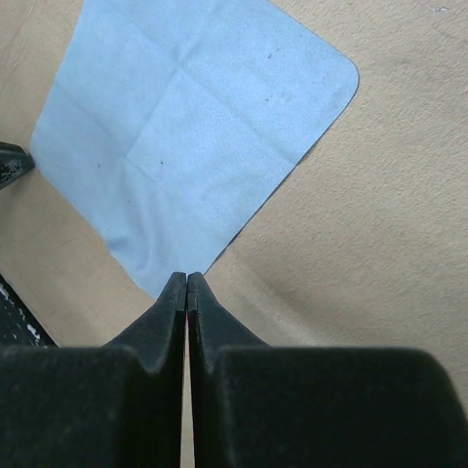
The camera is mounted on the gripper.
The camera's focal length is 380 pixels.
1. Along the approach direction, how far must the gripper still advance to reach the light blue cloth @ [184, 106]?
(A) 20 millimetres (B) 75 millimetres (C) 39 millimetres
(B) 75 millimetres
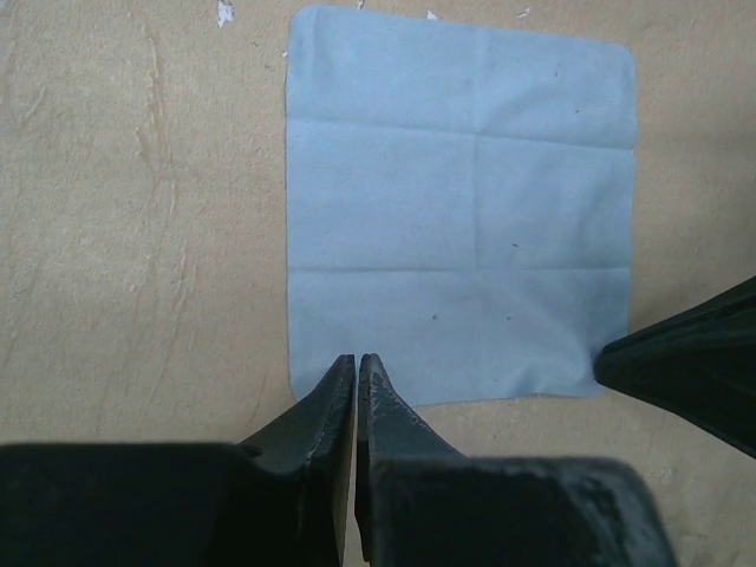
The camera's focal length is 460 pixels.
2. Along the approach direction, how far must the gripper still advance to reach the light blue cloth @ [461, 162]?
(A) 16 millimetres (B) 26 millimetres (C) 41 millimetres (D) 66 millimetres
(D) 66 millimetres
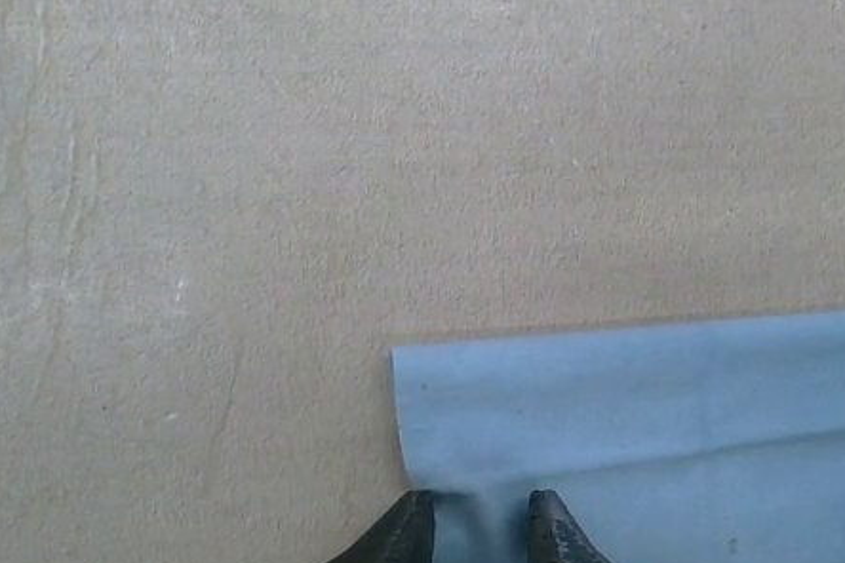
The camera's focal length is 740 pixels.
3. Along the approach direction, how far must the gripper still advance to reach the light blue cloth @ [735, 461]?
17 millimetres
